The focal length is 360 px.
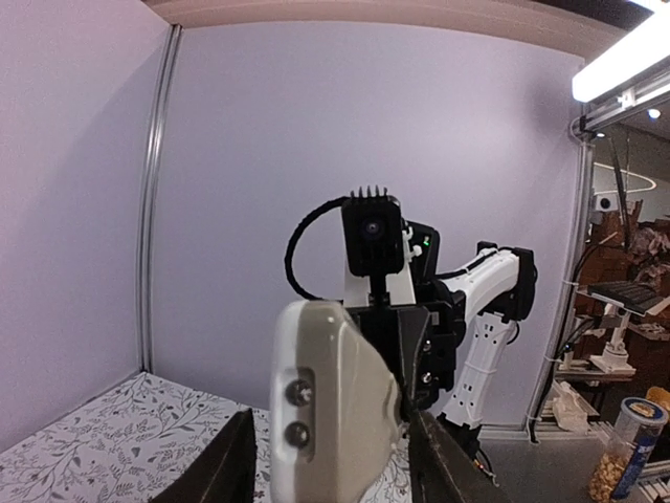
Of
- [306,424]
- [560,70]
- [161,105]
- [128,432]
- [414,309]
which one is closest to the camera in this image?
[306,424]

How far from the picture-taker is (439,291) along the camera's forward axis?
326 millimetres

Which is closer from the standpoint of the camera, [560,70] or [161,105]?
[560,70]

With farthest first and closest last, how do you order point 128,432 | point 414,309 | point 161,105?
point 161,105 > point 128,432 > point 414,309

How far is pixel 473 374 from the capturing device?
52.6 centimetres

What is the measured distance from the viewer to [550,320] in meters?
0.702

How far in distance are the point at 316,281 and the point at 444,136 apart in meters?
0.421

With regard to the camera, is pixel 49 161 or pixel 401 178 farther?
pixel 401 178

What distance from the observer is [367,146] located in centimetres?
74.5

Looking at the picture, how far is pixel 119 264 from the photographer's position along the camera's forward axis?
76.7cm

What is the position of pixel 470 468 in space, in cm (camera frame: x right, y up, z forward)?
(2.9, -4.7, 6.2)

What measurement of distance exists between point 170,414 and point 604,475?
90.1 cm

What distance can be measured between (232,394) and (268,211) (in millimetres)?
479

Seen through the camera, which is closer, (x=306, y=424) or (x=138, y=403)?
(x=306, y=424)

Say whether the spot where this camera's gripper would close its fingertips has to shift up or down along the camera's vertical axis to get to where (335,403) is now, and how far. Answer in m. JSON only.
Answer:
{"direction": "up", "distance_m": 0.022}

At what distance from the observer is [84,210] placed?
2.063ft

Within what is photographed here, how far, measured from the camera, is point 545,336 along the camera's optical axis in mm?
706

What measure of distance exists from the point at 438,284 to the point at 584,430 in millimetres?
785

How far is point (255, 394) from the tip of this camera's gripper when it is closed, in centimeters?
83.2

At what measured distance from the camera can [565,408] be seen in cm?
73.3

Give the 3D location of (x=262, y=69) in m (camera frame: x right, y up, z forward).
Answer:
(-0.166, 0.422, 0.771)

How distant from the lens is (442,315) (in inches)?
9.21

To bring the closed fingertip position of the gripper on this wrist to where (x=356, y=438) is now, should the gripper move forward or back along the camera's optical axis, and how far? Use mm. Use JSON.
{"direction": "back", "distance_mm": 23}

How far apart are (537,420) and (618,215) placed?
0.517m

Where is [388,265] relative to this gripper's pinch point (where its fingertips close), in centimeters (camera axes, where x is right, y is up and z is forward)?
(3.5, 4.0, 12.7)

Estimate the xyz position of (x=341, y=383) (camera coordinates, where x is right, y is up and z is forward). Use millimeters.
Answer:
(2, -26, 65)

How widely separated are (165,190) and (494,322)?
0.798 meters
